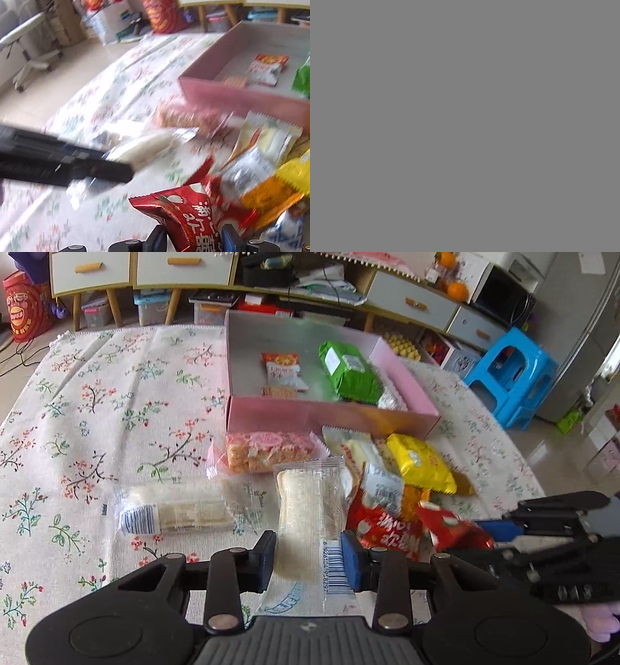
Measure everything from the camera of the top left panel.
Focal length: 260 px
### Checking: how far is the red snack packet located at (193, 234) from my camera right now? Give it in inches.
approximately 4.3 inches

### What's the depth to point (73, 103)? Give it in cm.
approximately 50.3 centimetres

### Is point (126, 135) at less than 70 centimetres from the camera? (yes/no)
yes

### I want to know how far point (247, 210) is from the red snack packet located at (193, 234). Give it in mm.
approximately 89 millimetres

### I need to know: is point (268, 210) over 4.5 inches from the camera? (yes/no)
yes

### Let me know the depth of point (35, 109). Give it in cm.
approximately 156.8 centimetres

